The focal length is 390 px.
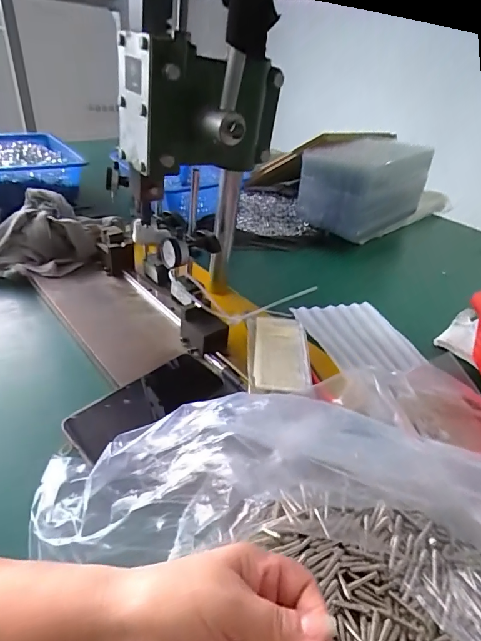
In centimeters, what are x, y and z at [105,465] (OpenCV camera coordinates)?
(-12.2, 13.0, 35.6)

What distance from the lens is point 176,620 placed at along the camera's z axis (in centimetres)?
20.9

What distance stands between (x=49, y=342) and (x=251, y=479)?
0.331 m

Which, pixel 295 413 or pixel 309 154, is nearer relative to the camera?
pixel 295 413

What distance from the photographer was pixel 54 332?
0.537m

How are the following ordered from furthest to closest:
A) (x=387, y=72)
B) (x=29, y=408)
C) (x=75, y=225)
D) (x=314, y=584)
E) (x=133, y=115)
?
(x=387, y=72), (x=75, y=225), (x=29, y=408), (x=133, y=115), (x=314, y=584)

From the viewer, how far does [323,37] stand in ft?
2.345

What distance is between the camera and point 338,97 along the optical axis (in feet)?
2.883

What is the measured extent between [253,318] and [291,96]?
0.526 meters

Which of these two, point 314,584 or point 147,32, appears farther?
point 147,32

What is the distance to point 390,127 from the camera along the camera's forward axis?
3.497ft

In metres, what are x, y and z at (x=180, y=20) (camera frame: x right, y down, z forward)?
(-0.058, -0.292, 0.384)

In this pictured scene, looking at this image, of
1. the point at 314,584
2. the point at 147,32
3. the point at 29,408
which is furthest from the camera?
the point at 29,408

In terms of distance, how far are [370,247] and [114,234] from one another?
560 millimetres

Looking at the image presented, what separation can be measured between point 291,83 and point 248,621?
0.836 m

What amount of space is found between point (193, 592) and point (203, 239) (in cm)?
40.7

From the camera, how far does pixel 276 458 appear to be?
36.9cm

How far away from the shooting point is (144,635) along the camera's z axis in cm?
20.9

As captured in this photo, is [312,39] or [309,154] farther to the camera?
[309,154]

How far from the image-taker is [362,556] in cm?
32.3

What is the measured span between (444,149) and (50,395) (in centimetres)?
124.9

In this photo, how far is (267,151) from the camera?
0.517 metres

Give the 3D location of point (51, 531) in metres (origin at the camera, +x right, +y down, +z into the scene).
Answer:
(-0.148, 0.165, 0.309)
